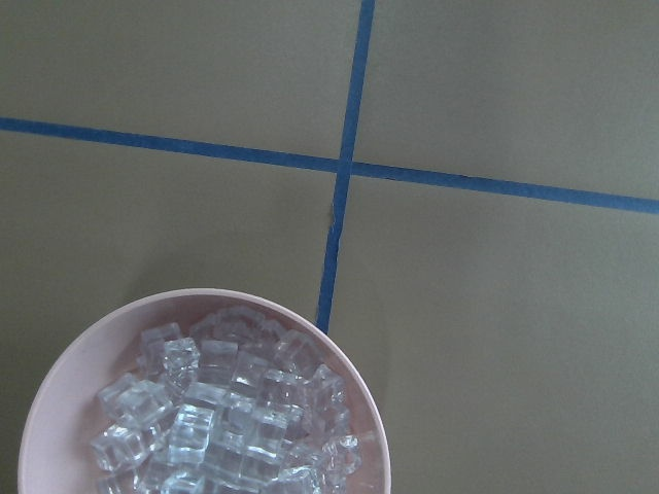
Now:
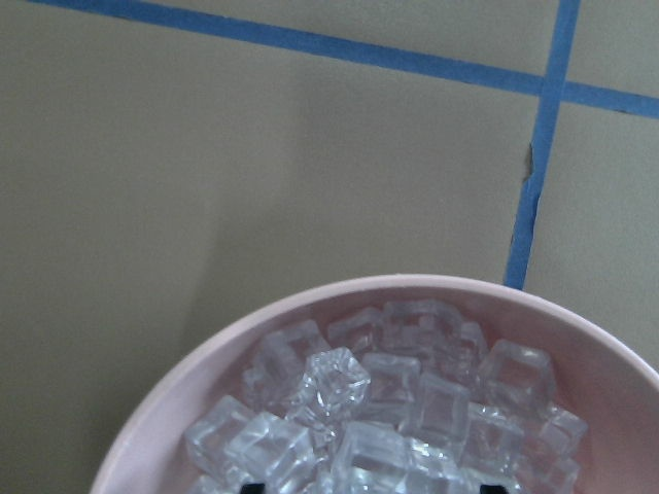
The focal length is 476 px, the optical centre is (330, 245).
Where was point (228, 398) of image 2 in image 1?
[128, 374]
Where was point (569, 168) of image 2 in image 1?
[358, 218]
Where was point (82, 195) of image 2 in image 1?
[45, 250]
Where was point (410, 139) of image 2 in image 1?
[253, 204]
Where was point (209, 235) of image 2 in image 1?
[126, 273]
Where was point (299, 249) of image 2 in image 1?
[183, 279]
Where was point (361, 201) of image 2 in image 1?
[223, 246]
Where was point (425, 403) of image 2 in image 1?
[242, 370]
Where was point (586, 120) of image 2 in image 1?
[367, 186]
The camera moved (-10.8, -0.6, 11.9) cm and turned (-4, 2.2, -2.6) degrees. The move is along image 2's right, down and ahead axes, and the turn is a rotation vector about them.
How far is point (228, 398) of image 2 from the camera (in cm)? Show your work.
Same point in image 1: (128, 374)
Lens distortion: small
Corrected for the turn = (128, 374) rotated by (4, -2.2, 2.6) degrees = (105, 331)
Disparity in x = 105 - 228 = -123 px
Pixels from centre = 105 - 330 = -225 px
Depth = (focal length * move right - pixels from centre * move ahead) / disparity = (476 * (-10.8) - (-225) * 11.9) / (-123) = (-5140.8 - (-2677.5)) / (-123) = -2463.3 / (-123) = 20.0 cm
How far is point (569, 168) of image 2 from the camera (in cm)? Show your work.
Same point in image 1: (358, 218)
Lens distortion: small
Corrected for the turn = (358, 218) rotated by (4, -2.2, 2.6) degrees = (342, 185)
Disparity in x = 342 - 569 = -227 px
Pixels from centre = 342 - 330 = 12 px
Depth = (focal length * move right - pixels from centre * move ahead) / disparity = (476 * (-10.8) - 12 * 11.9) / (-227) = (-5140.8 - 142.8) / (-227) = -5283.6 / (-227) = 23.3 cm
